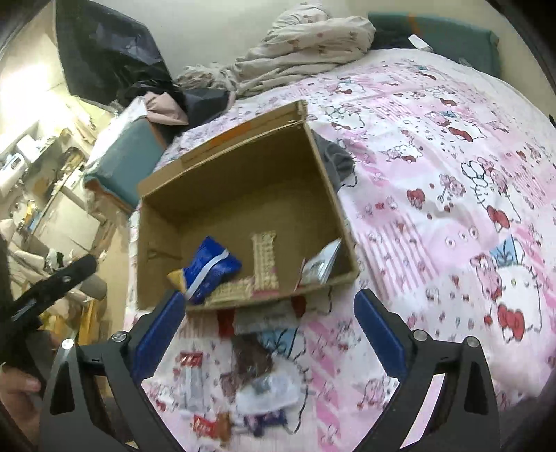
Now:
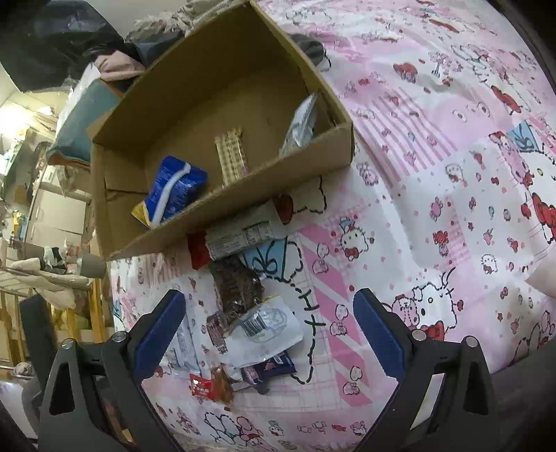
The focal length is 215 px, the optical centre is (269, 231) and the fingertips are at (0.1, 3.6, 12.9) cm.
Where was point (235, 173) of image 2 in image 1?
[265, 271]
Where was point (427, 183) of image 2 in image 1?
[408, 302]
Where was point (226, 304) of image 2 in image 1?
[241, 369]
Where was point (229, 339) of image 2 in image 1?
[239, 394]
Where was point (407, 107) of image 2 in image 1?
[409, 234]
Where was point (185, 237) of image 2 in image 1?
[215, 311]
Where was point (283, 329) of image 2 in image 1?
[284, 392]
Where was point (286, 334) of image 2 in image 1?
[285, 396]
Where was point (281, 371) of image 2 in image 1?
[276, 422]
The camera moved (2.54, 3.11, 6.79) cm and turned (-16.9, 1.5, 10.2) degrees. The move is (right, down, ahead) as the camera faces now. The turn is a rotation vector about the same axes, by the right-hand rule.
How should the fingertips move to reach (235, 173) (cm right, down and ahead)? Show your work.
Same point in image 1: (265, 271)
Lens distortion: too large to triangulate
Depth ≈ 22.3 cm
Right of the camera ≈ -3.6 cm
Down from the camera ≈ -6.2 cm
From the fingertips = (right, down, depth) - fingertips = (-3.6, -6.2, 22.3) - (0.1, 3.6, 12.9) = (-3.7, -9.8, 9.4) cm
Would the fingertips close on that exact spot? no
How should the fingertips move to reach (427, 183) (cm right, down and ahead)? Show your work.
Same point in image 1: (408, 302)
Lens distortion: too large to triangulate
Depth ≈ 14.1 cm
Right of the camera ≈ 13.3 cm
Down from the camera ≈ -4.0 cm
From the fingertips = (right, down, depth) - fingertips = (13.3, -4.0, 14.1) - (0.1, 3.6, 12.9) = (13.2, -7.6, 1.2) cm
Would the fingertips close on that exact spot? no
